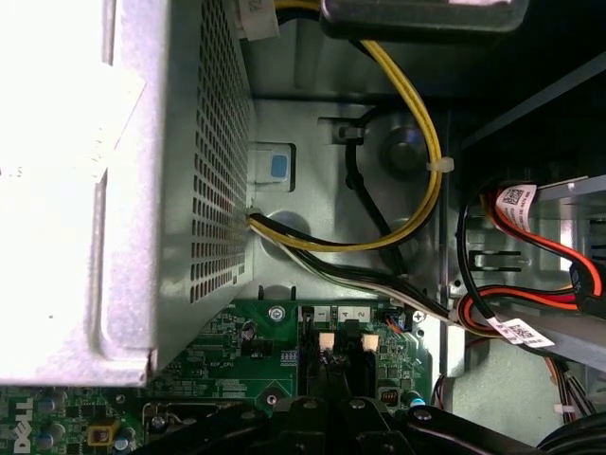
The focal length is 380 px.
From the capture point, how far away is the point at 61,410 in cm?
18.3

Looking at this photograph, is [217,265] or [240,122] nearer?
[217,265]

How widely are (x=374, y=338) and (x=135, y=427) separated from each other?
0.126 meters

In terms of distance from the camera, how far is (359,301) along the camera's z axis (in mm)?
198

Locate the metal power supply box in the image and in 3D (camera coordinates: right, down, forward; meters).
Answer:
[96,190], at (-0.027, -0.006, 0.049)

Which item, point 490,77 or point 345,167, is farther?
point 345,167

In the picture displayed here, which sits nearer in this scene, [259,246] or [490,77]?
[490,77]

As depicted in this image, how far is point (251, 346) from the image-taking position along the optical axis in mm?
189

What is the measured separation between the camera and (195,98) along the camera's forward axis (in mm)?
68

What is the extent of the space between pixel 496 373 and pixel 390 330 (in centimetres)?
7.3

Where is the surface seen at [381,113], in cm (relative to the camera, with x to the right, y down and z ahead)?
(4.4, -6.5, 20.6)

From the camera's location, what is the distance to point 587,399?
0.154m

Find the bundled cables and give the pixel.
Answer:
(425, 124)

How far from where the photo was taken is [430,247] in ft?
0.671

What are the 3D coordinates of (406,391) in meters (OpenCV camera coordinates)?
(0.053, 0.081, 0.190)

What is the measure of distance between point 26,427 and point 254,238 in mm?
145

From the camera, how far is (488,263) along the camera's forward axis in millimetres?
200

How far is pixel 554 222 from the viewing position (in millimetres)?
205

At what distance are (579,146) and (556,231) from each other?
103 mm
